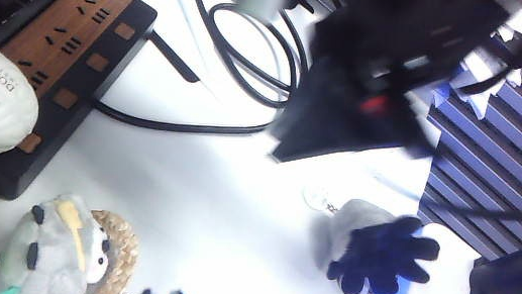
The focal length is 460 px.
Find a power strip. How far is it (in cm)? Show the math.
Position in the image: (81, 42)
Endpoints: (2, 46), (84, 117)
Size in the image = √((84 − 2)² + (117 − 46)²) = 108 px
Actual size ≈ 7.5 cm
Distance = focal length × actual size / size in the image = 460 × 7.5 / 108 = 31.9 cm
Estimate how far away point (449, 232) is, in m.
0.479
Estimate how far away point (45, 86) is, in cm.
32.1
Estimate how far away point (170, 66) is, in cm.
43.1
